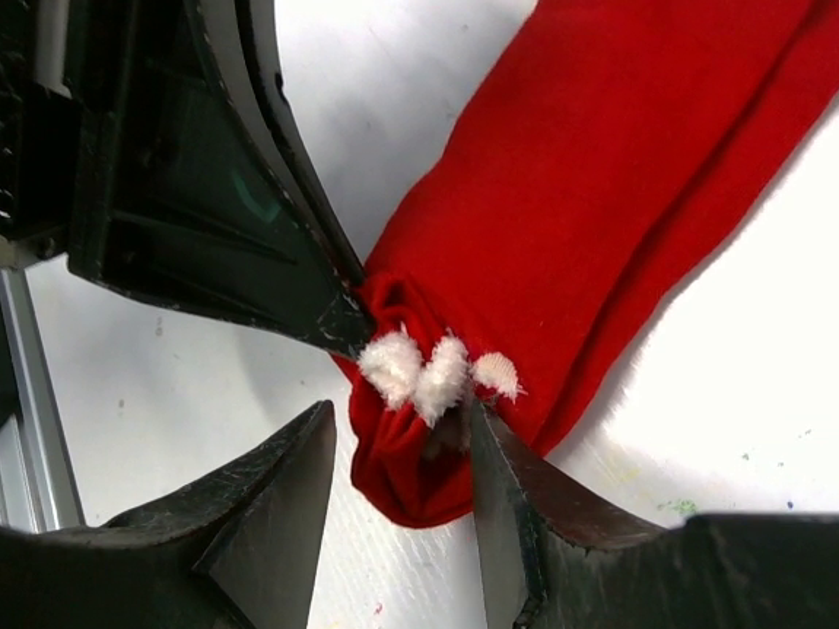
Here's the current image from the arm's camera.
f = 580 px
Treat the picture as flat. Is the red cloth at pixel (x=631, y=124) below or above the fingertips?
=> Above
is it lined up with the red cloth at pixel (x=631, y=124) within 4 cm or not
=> No
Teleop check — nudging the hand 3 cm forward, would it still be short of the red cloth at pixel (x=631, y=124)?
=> Yes
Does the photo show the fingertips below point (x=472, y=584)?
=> No
